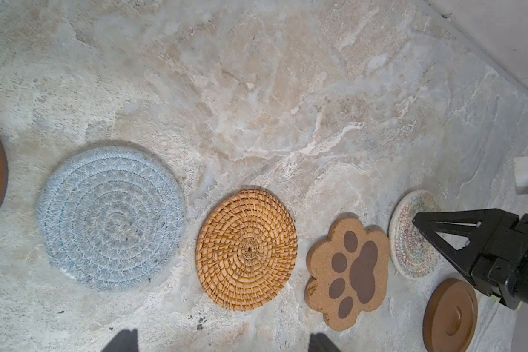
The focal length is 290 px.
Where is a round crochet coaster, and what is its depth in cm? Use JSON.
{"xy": [112, 217], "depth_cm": 21.7}
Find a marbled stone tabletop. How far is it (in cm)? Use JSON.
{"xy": [226, 41], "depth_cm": 25.2}
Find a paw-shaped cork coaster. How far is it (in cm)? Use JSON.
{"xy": [323, 262], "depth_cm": 30.0}
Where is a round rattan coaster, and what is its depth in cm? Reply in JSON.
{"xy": [247, 250], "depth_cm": 26.4}
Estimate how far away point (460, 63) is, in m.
0.386
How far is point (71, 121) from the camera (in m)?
0.207
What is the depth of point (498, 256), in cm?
28.9
